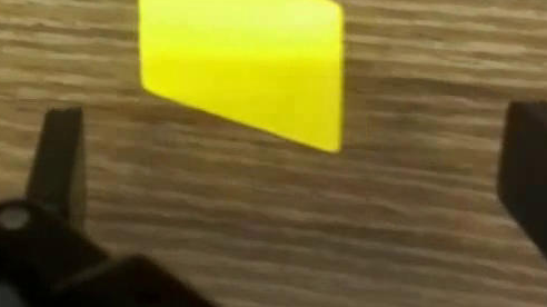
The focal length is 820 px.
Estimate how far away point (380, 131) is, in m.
0.202
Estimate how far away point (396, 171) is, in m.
0.203
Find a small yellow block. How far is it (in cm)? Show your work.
Pixel: (238, 27)
Opposite edges: (139, 11), (342, 77)
Size in pixels = √((342 - 139)² + (77 - 11)²) = 213 px
Physical size ≈ 5.2 cm
Depth = focal length × physical size / size in pixels = 820 × 5.2 / 213 = 20.0 cm
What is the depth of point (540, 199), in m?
0.149
